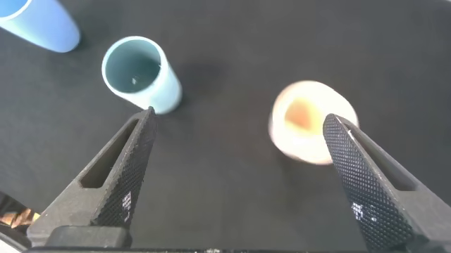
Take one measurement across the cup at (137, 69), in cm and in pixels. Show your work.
Real size ≈ 10.7 cm
Endpoints: (106, 53), (181, 92)
Size in pixels = √((181 − 106)² + (92 − 53)²) = 85 px
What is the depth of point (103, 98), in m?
0.356
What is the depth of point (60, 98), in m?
0.360
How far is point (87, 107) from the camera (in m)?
0.355
